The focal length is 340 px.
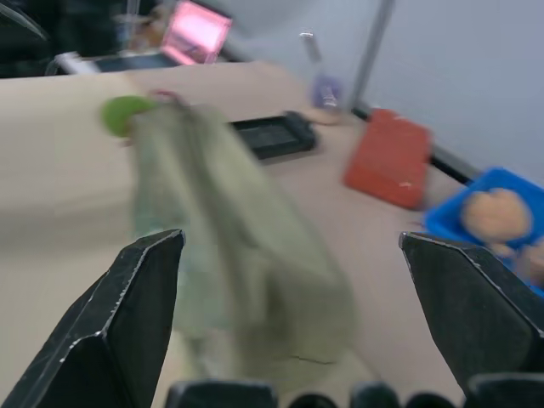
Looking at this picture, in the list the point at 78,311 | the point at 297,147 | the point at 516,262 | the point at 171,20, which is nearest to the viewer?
the point at 78,311

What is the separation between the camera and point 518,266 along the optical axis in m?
0.42

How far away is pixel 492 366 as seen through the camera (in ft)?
0.22

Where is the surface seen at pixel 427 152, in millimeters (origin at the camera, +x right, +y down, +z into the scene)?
(272, -86, 568)

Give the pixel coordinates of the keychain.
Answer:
[128, 114]

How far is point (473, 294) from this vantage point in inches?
2.79

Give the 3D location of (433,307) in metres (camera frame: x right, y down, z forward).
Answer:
(0.043, 0.027, 0.086)

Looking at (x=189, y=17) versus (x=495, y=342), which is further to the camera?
(x=189, y=17)

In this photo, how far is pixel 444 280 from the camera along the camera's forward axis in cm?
8.1

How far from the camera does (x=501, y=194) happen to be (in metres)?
0.44

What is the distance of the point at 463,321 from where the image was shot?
7.4 centimetres

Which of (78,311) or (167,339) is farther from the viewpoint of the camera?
(167,339)

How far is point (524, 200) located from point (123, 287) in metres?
0.57

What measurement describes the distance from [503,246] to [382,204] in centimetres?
16.2

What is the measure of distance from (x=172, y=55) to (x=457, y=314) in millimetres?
1194

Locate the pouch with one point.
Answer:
(241,254)

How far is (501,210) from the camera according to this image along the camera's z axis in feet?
1.41

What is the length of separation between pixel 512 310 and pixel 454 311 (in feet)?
0.06

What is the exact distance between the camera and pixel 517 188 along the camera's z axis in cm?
48.7
